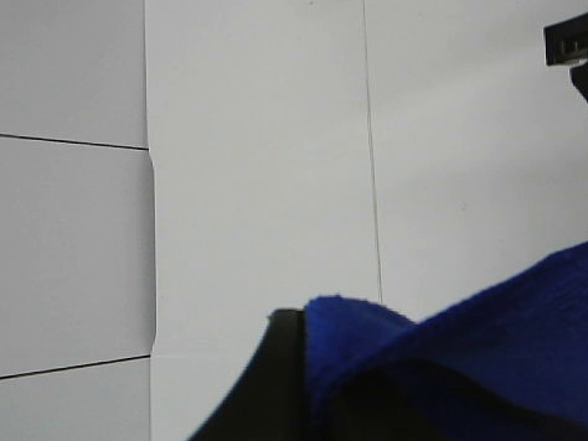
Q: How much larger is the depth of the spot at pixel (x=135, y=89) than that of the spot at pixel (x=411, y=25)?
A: approx. 47.2cm
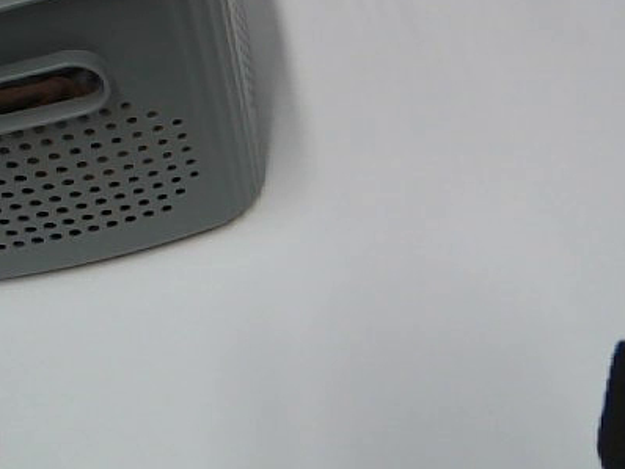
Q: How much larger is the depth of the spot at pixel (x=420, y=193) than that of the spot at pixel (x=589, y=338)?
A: approx. 6.7cm
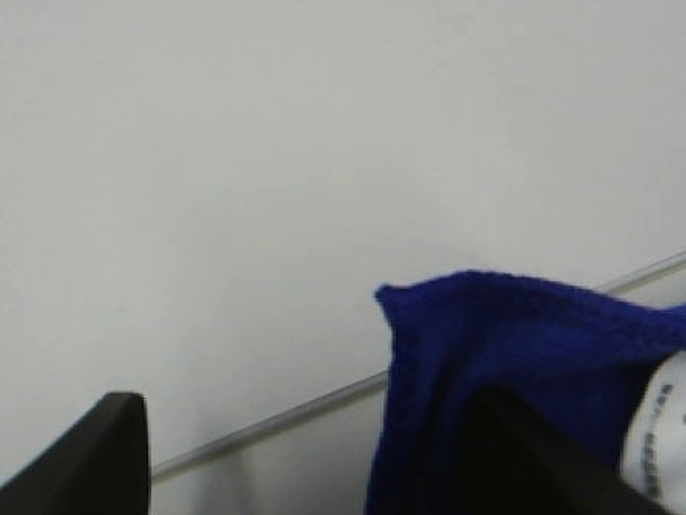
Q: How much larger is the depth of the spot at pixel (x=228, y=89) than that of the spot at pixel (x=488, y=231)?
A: approx. 4.0cm
